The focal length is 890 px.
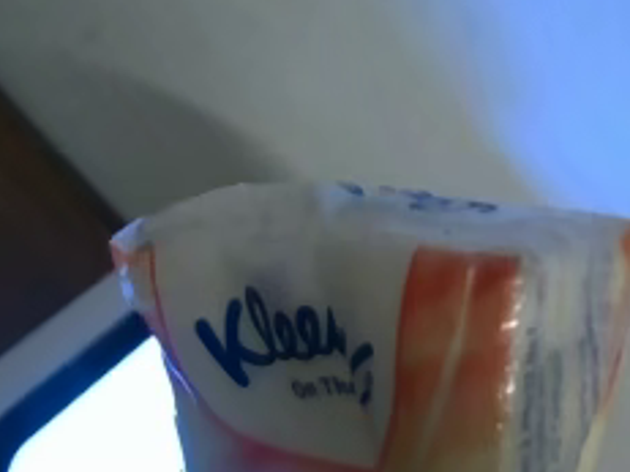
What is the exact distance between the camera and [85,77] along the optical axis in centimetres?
26.5

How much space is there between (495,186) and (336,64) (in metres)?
0.05

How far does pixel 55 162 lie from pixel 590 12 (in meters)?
0.17

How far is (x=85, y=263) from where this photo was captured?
10.52 inches

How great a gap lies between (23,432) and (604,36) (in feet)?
0.45

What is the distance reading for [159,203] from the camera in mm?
276

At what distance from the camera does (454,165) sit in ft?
0.72

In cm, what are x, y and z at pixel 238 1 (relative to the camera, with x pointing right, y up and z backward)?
(-1.7, 5.7, -22.7)

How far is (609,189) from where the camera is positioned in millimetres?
201

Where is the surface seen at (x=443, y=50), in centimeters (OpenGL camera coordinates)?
(3.0, 4.3, -20.5)

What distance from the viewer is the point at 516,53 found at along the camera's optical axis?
197 millimetres

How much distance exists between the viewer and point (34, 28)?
26.5cm

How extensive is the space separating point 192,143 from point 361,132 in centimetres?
5.5

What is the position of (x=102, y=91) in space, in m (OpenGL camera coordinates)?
(-0.058, 0.040, -0.264)

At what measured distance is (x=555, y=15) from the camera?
0.617 feet

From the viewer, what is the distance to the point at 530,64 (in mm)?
196
